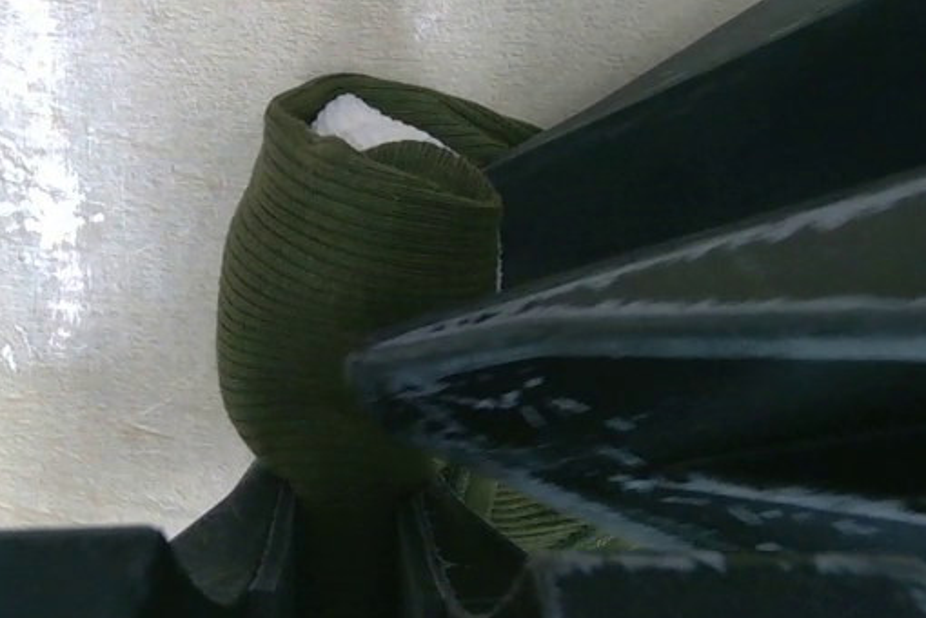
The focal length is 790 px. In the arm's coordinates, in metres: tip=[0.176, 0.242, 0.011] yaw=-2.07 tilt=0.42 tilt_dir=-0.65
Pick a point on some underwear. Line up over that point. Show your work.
Underwear: pixel (342, 282)
Spot straight below the gripper: (347, 426)
Gap right in the picture ≈ -0.004 m
Gap up in the picture ≈ 0.045 m
Picture right, in the arm's axes = (cos(yaw), sin(yaw)) = (cos(-2.07), sin(-2.07)) = (-0.479, -0.878)
Picture up, in the arm's axes = (-sin(yaw), cos(yaw)) = (0.878, -0.479)
Move = gap right * picture right + gap up * picture up = -0.004 * (-0.479, -0.878) + 0.045 * (0.878, -0.479) = (0.041, -0.018) m
Goal = tip + move = (0.176, 0.242) + (0.041, -0.018) = (0.217, 0.224) m
Distance to move = sqrt(0.041^2 + (-0.018)^2) = 0.045 m
Already lined up (within 0.02 m)? 0.045 >= 0.02, so no
